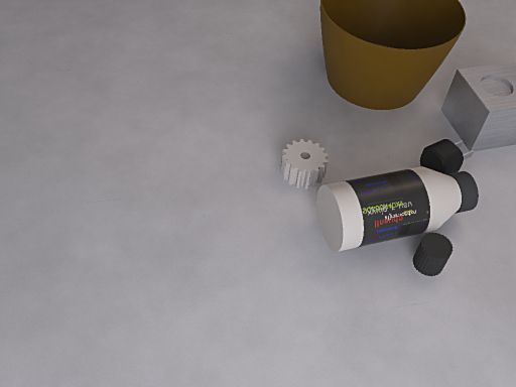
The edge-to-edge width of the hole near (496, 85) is 2.8 cm.
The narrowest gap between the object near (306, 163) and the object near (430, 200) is 2.5 cm.
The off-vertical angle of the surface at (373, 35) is 15°.
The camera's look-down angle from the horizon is 50°.
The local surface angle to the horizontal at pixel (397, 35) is 75°.
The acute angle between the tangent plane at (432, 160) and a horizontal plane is 89°.
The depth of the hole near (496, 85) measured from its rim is 0.4 cm.
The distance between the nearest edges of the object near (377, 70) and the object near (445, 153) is 5.7 cm.
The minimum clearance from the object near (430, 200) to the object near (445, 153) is 1.2 cm.
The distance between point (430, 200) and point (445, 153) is 7.0 cm.
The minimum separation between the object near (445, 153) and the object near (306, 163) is 7.9 cm.
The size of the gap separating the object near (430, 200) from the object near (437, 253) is 0.4 cm.
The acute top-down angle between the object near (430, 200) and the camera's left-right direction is 16°.
